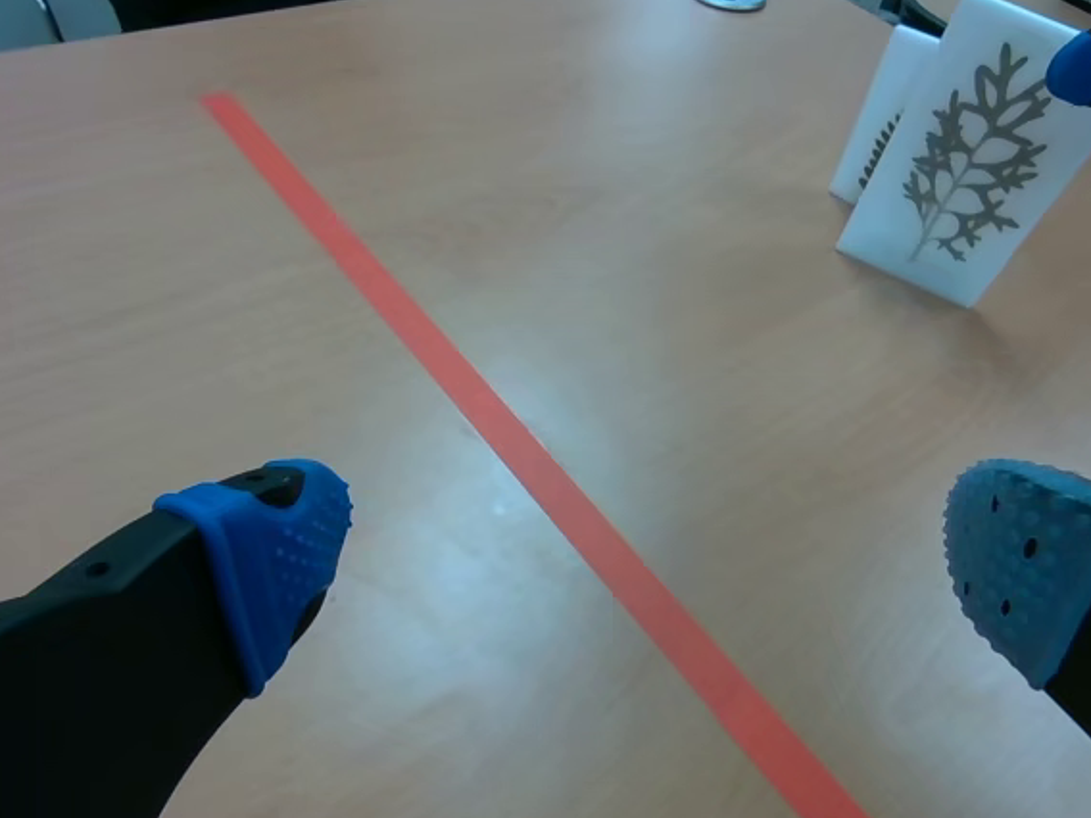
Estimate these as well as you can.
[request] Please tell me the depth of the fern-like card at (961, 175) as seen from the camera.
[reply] Approximately 39.7 cm.
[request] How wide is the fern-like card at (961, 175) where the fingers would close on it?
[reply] Approximately 8.3 cm.
